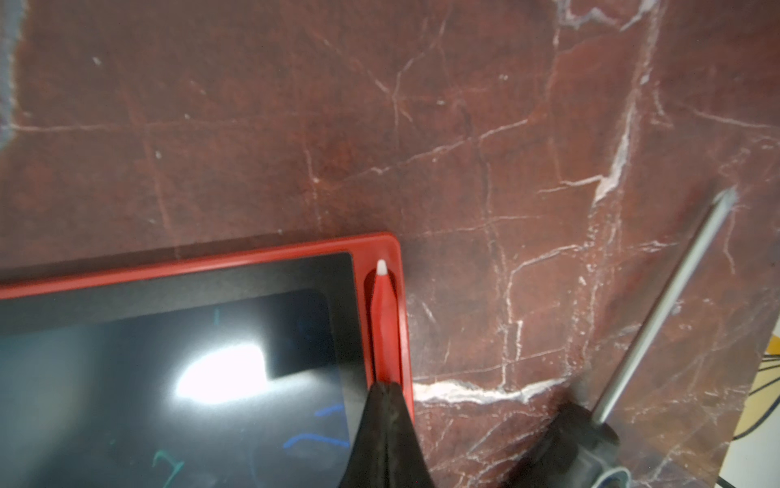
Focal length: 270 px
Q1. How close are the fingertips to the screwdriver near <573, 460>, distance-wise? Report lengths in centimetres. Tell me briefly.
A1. Distance from the fingertips to the screwdriver near <573, 460>: 8.8 centimetres.

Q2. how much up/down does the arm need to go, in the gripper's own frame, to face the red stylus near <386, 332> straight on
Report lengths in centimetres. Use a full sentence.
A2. To line the gripper up with the red stylus near <386, 332> in its own frame, it must move 2.3 centimetres up.

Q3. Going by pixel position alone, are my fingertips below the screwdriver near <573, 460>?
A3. No.

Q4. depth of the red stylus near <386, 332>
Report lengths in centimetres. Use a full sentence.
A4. The camera depth at the red stylus near <386, 332> is 8.8 centimetres.

